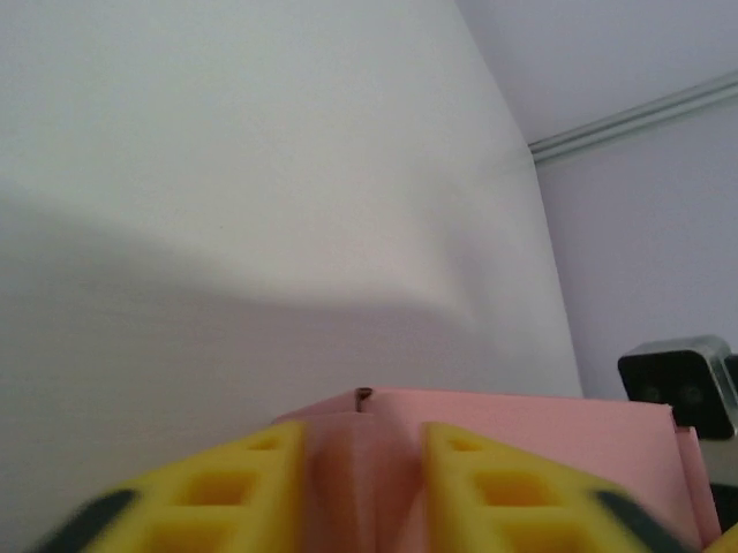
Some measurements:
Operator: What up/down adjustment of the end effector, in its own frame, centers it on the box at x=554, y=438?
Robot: The gripper should go 2 cm down.
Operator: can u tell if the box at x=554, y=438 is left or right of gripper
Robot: For the box at x=554, y=438, it's right.
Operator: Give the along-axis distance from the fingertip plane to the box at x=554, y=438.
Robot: 2 cm along the approach axis.
